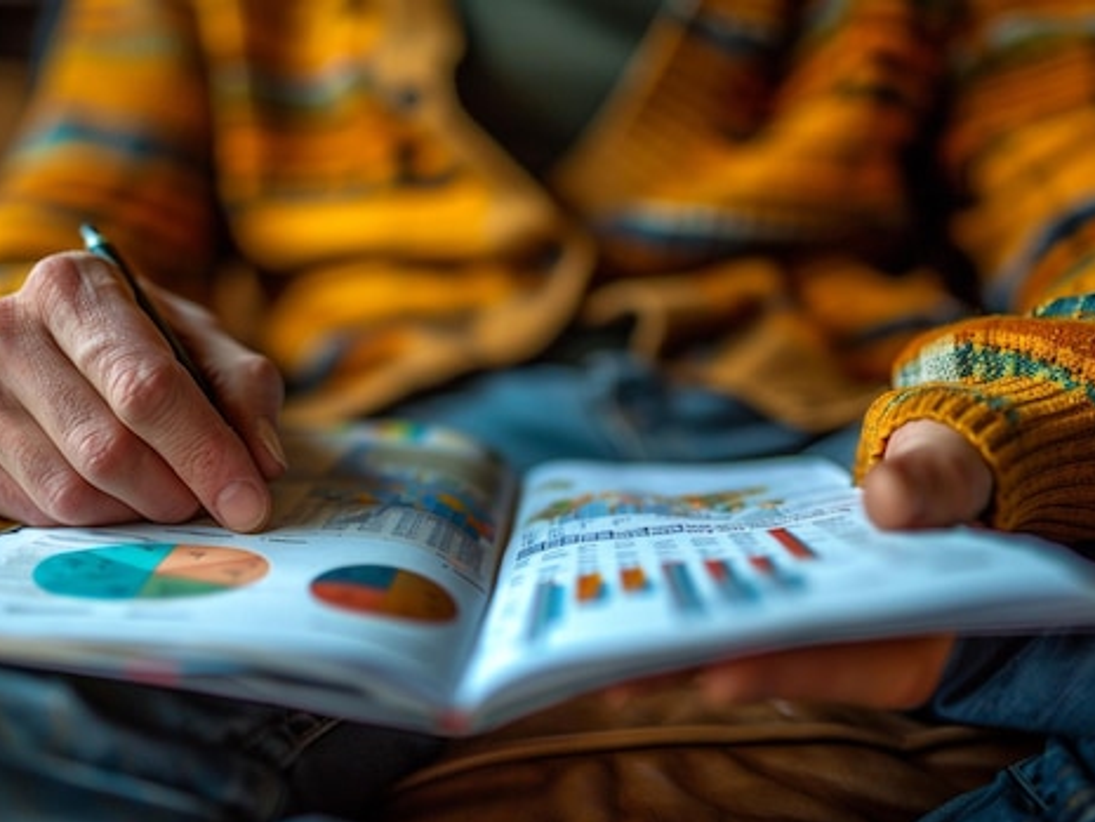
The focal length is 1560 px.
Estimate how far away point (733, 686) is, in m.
0.386
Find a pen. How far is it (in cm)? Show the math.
Position in the image: (144, 305)
Opposite edges: (85, 224), (215, 403)
Span in pixels = sqrt((215 - 85)^2 + (403 - 224)^2) = 221 px
Real span ≈ 7.2 cm
Distance = focal length * real span / span in pixels = 1560 * 7.2 / 221 = 50.8 cm
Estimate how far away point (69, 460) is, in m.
0.466
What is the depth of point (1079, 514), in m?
0.443
